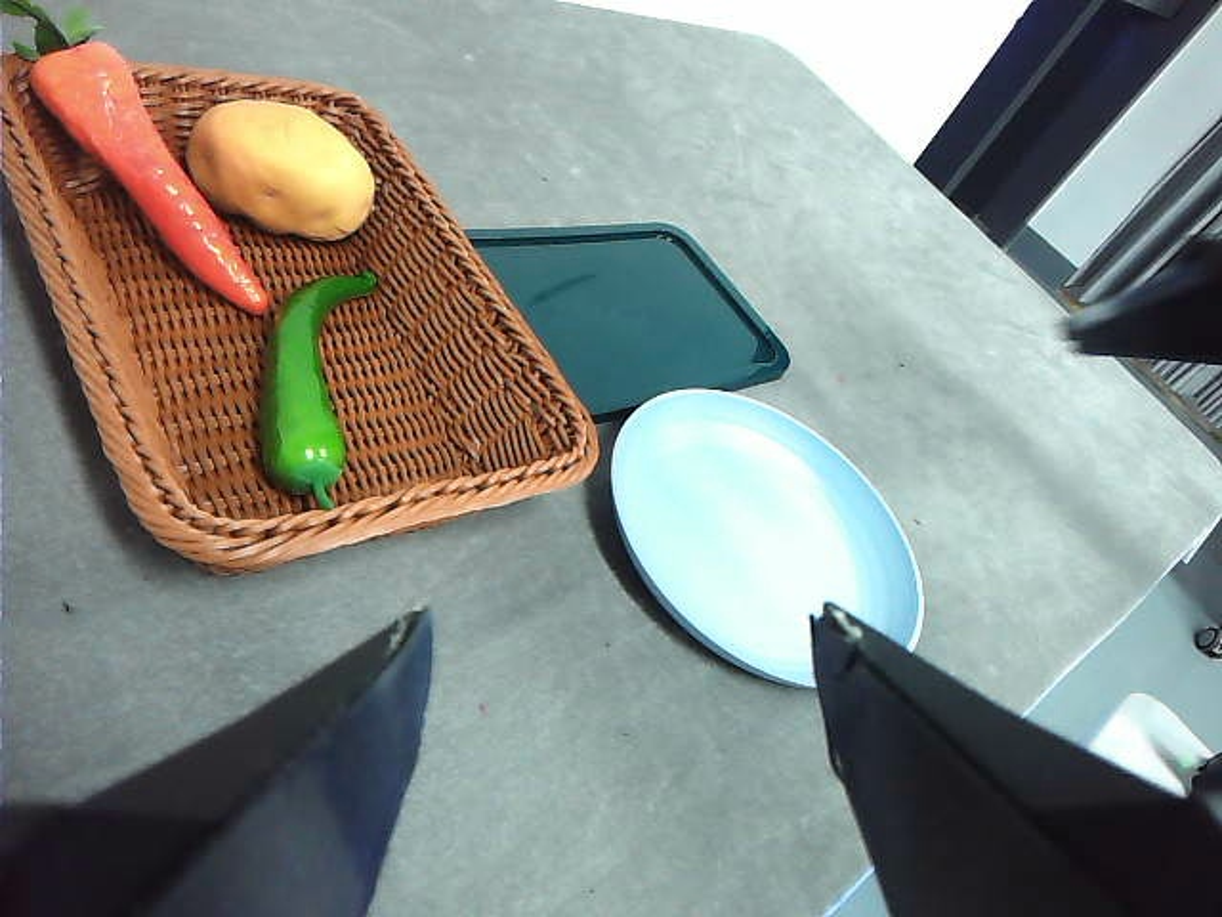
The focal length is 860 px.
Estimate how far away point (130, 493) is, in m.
0.288
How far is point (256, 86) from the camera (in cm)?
46.2
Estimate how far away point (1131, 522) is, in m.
0.732
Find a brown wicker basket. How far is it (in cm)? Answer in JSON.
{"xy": [115, 411], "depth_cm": 30.1}
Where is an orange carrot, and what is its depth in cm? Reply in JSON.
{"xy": [153, 163], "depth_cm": 39.4}
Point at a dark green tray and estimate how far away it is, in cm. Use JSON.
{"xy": [621, 306], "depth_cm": 59.4}
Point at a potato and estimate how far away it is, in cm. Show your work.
Location: (281, 169)
Edge pixels: (256, 224), (309, 112)
Size in the image = sqrt((309 - 256)**2 + (224 - 112)**2) = 124 px
Actual size ~ 6.4 cm
Depth = focal length * actual size / size in the image = 860 * 6.4 / 124 = 44.4 cm
